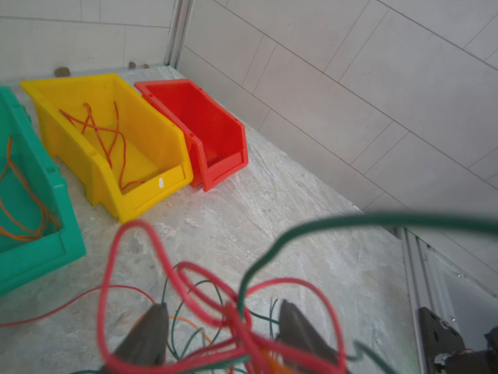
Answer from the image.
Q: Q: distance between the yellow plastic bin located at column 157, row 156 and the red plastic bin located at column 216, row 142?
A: About 4.6 inches.
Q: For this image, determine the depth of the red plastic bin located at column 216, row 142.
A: Its depth is about 15.9 inches.
